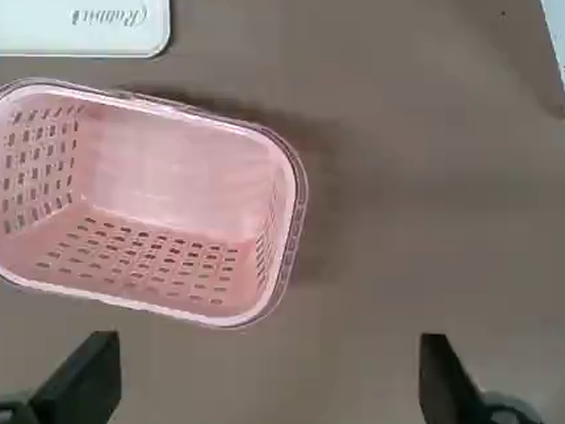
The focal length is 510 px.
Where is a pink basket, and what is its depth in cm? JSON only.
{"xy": [121, 200], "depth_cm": 62.5}
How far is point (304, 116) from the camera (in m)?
0.611
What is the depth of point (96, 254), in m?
0.546
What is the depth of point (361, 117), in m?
0.612
